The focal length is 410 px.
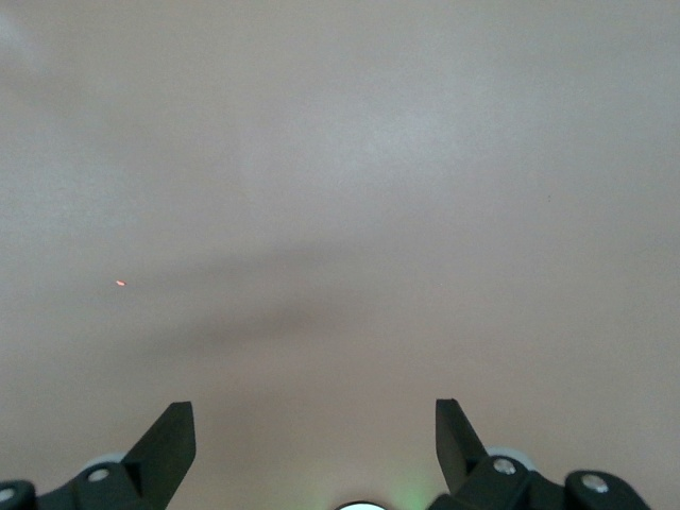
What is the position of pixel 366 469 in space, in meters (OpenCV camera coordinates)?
(0.041, 0.378, 0.727)

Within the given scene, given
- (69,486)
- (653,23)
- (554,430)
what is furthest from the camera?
(554,430)

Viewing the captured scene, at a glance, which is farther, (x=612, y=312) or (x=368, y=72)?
(x=612, y=312)

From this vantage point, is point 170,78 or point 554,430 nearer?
point 170,78

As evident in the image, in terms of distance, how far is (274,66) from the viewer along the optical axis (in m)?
0.608

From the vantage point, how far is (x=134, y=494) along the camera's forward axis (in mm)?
96

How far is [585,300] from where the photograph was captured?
674mm

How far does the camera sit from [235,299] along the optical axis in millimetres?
670

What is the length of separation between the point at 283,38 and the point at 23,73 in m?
0.389

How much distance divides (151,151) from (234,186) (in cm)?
13.7

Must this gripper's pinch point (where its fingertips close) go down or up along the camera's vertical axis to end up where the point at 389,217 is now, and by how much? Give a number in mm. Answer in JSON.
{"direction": "up", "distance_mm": 122}

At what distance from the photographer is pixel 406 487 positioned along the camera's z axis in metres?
0.733

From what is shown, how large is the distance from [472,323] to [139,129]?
609 mm

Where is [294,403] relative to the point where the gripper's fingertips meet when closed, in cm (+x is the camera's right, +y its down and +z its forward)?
(-7.1, 19.2, 54.0)

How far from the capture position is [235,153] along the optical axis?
63.0 centimetres

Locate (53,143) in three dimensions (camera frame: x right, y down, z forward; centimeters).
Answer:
(-44.4, -17.3, 62.5)

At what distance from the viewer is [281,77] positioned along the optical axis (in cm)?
61.0

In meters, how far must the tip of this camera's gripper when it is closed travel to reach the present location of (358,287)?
0.506

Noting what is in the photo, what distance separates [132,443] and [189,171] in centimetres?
48.5

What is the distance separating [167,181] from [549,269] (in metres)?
0.625

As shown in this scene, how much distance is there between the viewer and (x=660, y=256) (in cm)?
66.1

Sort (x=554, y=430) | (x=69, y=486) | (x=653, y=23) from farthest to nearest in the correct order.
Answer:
(x=554, y=430)
(x=653, y=23)
(x=69, y=486)

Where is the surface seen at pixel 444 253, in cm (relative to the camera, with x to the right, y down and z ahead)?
(16.3, -0.5, 65.9)

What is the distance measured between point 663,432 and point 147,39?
106.6cm

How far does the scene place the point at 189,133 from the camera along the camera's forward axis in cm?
62.4

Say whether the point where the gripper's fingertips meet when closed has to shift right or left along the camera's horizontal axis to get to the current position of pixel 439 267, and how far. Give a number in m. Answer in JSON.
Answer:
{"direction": "right", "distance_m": 0.166}
